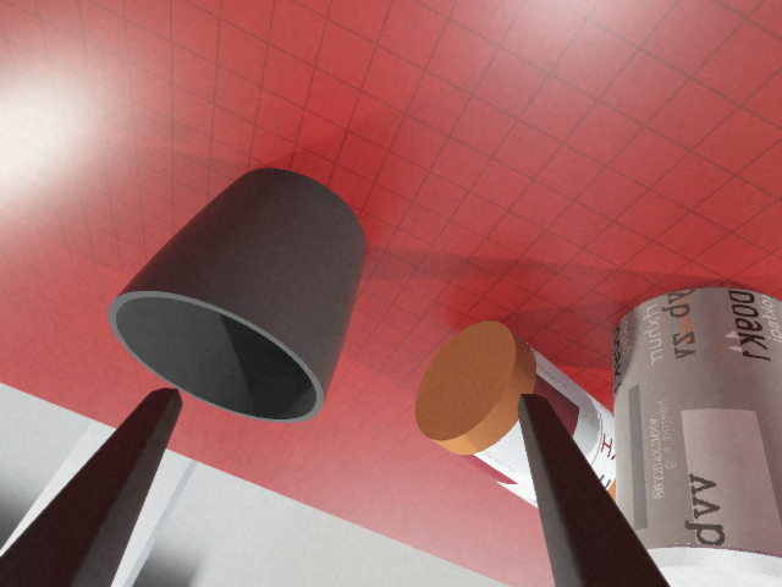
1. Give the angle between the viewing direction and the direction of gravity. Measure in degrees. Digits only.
52
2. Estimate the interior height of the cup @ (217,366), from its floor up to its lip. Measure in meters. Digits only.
0.078
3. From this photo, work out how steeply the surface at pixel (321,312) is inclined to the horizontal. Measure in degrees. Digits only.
86
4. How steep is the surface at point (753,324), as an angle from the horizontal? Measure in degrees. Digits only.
90
